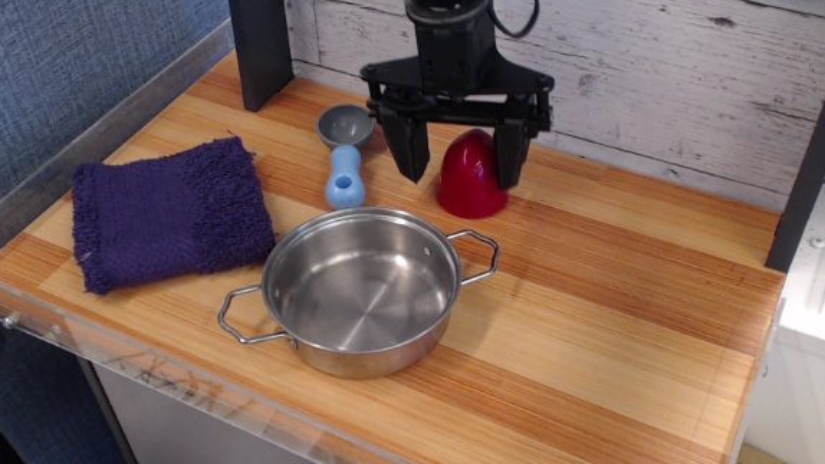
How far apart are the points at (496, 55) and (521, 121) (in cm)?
4.2
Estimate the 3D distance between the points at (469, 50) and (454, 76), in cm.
1.8
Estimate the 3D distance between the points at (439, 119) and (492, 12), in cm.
6.2
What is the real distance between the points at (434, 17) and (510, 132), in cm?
7.4
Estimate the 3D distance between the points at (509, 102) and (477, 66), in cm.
3.2
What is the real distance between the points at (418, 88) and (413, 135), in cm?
3.8
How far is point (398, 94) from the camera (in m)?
0.47
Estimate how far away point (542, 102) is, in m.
0.44
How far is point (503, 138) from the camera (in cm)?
45.3
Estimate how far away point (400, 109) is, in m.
0.47
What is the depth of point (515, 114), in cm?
44.7
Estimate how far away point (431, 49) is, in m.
0.43
